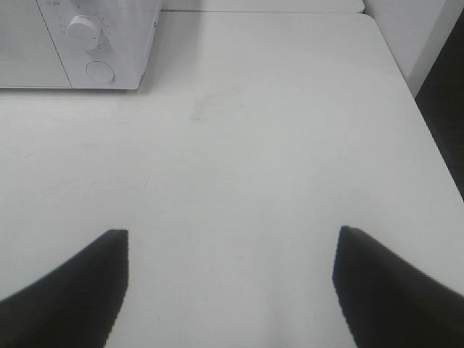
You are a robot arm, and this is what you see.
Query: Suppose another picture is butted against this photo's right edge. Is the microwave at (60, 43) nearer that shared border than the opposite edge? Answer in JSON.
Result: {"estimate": "no"}
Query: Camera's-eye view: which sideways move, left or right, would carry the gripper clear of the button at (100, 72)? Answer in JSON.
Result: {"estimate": "right"}
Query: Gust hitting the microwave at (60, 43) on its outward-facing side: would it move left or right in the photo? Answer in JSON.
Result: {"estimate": "right"}
